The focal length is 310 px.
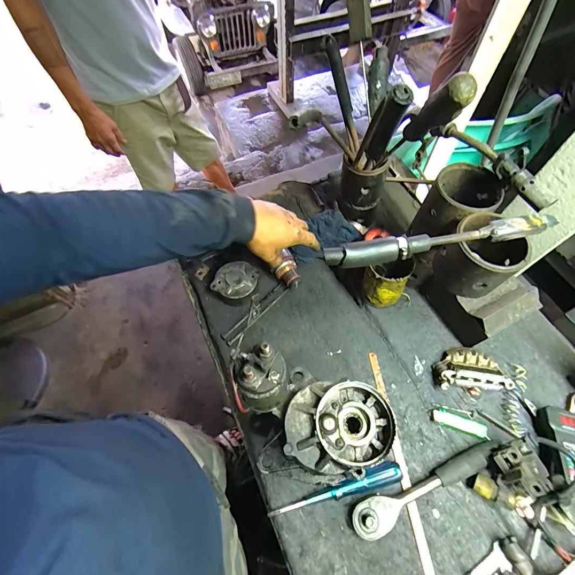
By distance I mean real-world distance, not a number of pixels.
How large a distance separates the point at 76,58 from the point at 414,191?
3.112ft

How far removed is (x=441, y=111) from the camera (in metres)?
0.283

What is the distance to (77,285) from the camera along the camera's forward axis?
1567 mm

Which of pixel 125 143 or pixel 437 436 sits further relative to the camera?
pixel 125 143

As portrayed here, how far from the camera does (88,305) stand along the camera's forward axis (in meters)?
1.513

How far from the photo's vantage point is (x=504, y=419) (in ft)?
1.604

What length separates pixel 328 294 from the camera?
0.603 m

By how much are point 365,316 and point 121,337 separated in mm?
1244

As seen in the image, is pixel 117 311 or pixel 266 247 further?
pixel 117 311

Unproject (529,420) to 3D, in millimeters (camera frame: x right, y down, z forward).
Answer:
(384, 210, 485)

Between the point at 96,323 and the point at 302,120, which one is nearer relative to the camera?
the point at 302,120

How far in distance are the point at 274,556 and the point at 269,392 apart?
2.444 ft

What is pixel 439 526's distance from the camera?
1.429 ft

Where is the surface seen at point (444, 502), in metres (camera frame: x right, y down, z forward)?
(0.228, 0.310, 0.448)

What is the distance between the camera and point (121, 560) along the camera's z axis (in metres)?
0.217

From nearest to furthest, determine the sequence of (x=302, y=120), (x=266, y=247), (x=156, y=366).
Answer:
(x=302, y=120), (x=266, y=247), (x=156, y=366)

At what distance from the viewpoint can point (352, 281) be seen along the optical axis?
59.9 centimetres

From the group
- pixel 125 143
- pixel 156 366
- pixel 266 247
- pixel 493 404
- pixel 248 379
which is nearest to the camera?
pixel 248 379

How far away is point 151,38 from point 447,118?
3.337 ft

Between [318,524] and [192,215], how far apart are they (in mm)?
456

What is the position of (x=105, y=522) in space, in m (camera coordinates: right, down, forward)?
(-0.129, 0.166, 0.226)

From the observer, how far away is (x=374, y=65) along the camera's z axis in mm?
465

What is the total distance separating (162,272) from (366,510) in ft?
4.437
